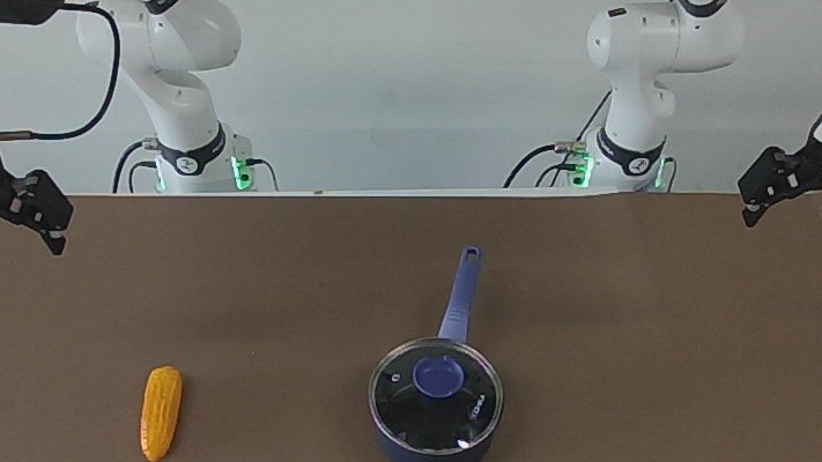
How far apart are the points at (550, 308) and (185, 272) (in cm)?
58.3
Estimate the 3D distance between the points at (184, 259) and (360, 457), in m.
0.46
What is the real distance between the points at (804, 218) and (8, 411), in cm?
129.3
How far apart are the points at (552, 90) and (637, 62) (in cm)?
72.2
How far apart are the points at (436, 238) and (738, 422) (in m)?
0.54
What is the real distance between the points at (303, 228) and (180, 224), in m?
0.21
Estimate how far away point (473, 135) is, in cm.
194.0
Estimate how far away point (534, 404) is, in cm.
100.5
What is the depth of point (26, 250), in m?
1.15
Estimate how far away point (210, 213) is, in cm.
121.5
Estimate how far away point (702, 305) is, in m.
1.11
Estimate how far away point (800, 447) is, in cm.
97.0
